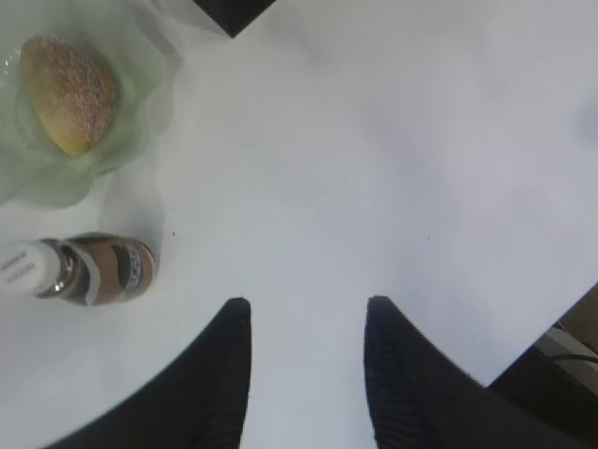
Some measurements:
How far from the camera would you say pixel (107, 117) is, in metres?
0.417
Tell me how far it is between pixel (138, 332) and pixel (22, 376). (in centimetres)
10.6
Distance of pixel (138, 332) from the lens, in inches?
16.2
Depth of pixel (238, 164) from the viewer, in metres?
0.434
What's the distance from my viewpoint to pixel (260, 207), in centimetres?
42.8
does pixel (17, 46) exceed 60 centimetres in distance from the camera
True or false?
False.
